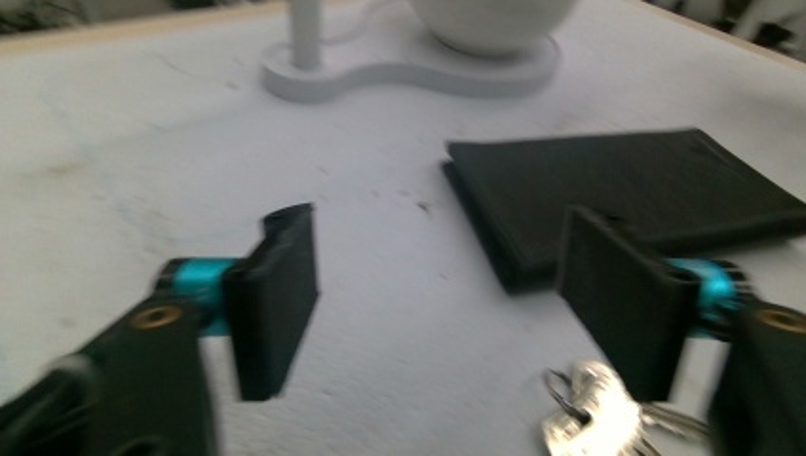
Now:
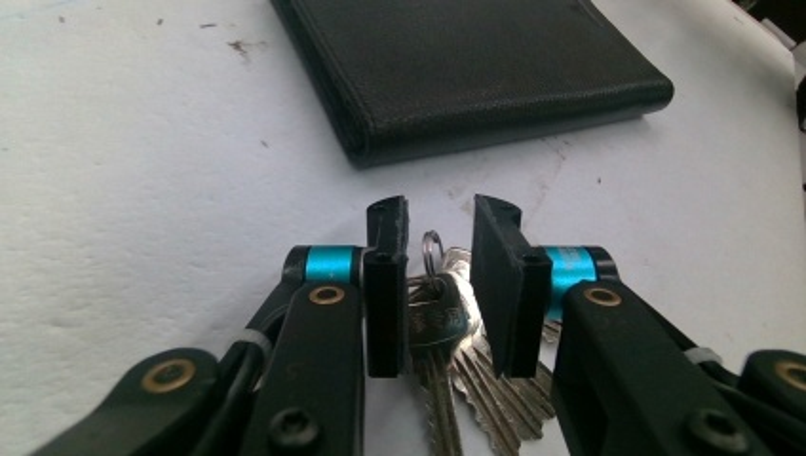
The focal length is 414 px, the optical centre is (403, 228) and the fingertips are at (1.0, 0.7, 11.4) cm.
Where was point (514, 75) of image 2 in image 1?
[639, 217]
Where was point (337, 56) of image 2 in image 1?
[493, 211]
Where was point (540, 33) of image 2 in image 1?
[663, 177]
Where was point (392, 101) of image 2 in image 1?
[536, 244]
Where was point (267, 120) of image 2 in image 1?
[445, 259]
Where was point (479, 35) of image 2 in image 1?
[605, 185]
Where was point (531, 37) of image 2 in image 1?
[653, 181]
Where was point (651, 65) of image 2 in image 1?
[788, 195]
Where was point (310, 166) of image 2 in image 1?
[475, 292]
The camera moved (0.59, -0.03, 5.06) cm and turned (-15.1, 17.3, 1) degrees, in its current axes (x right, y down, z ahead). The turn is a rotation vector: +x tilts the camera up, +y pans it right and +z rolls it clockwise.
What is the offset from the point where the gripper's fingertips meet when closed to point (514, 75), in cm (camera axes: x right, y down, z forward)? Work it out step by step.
Match in image 1: (639, 217)
Lens distortion: small
Corrected for the turn = (639, 217) rotated by (15.1, -17.3, -1) degrees = (498, 109)
Shift in y = 109 − 75 = 34 px
Pixels from centre = 109 − 228 = -119 px
Depth = (focal length × move down − pixels from centre × move ahead) / shift = (414 × (-0.03) − (-119) × 5.06) / 34 = (-12.42 − (-602.14)) / 34 = 589.72 / 34 = 17.3 cm
Right of the camera = (x − centre x) × depth / focal length = (514 − 403) × 17.3 / 414 = 4.6 cm
Down from the camera = (y − centre y) × depth / focal length = (75 − 228) × 17.3 / 414 = -6.4 cm
From the fingertips = (right, down, depth) − fingertips = (4.6, -6.4, 17.3) − (1.0, 0.7, 11.4) = (3.6, -7.1, 5.9) cm
If I closed now, would that point be between the fingertips? no
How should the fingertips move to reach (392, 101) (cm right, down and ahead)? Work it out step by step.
Match in image 1: (536, 244)
Lens distortion: small
Corrected for the turn = (536, 244) rotated by (15.1, -17.3, -1) degrees = (407, 133)
Shift in y = 133 − 101 = 32 px
Pixels from centre = 133 − 228 = -95 px
Depth = (focal length × move down − pixels from centre × move ahead) / shift = (414 × (-0.03) − (-95) × 5.06) / 32 = (-12.42 − (-480.7)) / 32 = 468.28 / 32 = 14.6 cm
Right of the camera = (x − centre x) × depth / focal length = (392 − 403) × 14.6 / 414 = -0.4 cm
Down from the camera = (y − centre y) × depth / focal length = (101 − 228) × 14.6 / 414 = -4.5 cm
From the fingertips = (right, down, depth) − fingertips = (-0.4, -4.5, 14.6) − (1.0, 0.7, 11.4) = (-1.4, -5.2, 3.2) cm
If I closed now, would that point be between the fingertips? no
